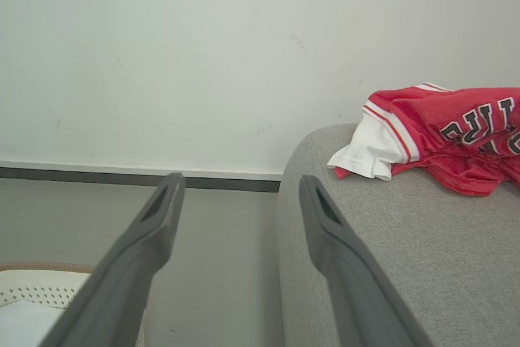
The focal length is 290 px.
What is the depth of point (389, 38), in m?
0.659
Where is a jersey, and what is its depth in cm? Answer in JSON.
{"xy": [486, 136], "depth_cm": 30.9}
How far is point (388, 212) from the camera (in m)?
0.311
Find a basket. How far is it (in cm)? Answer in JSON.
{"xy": [45, 283], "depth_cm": 48.1}
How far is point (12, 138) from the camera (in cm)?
83.6
